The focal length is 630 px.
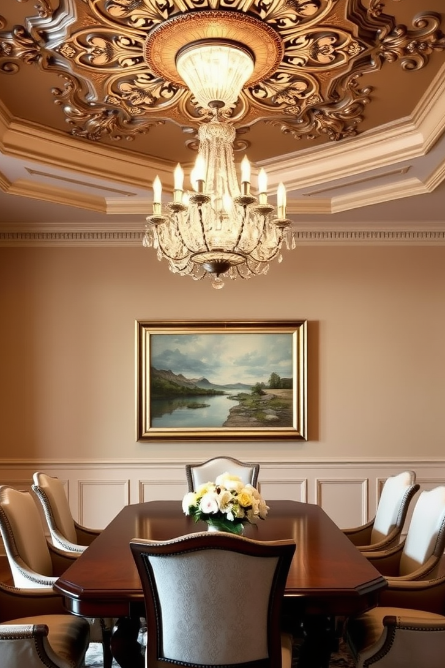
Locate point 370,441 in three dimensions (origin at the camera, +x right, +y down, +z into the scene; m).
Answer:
(1.36, 0.99, 5.87)

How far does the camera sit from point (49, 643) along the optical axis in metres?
2.55

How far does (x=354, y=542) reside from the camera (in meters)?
4.10

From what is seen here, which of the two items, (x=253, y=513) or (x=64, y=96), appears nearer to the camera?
(x=253, y=513)

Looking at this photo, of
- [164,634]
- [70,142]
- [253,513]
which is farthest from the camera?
[70,142]

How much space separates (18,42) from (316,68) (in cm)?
154

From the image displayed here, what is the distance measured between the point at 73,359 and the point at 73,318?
38 centimetres

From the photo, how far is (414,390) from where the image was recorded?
589 centimetres

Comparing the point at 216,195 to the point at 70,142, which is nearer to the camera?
the point at 216,195

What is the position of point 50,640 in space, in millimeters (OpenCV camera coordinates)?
(-733, 1306, 2694)

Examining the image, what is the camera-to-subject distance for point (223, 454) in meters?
5.86

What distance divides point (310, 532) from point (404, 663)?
3.21 ft

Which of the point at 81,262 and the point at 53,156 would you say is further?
the point at 81,262

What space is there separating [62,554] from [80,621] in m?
0.68

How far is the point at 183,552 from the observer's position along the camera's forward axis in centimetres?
221

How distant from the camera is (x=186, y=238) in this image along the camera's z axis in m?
3.29

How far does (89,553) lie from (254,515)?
0.82 meters

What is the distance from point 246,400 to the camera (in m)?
5.84

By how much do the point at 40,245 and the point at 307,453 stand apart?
10.4 feet

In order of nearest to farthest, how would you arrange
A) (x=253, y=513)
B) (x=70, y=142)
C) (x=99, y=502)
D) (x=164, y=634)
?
1. (x=164, y=634)
2. (x=253, y=513)
3. (x=70, y=142)
4. (x=99, y=502)

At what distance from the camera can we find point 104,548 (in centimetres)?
311

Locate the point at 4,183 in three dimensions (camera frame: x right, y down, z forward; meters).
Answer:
(-1.66, -1.15, 4.85)

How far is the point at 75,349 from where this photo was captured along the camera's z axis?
5.92m
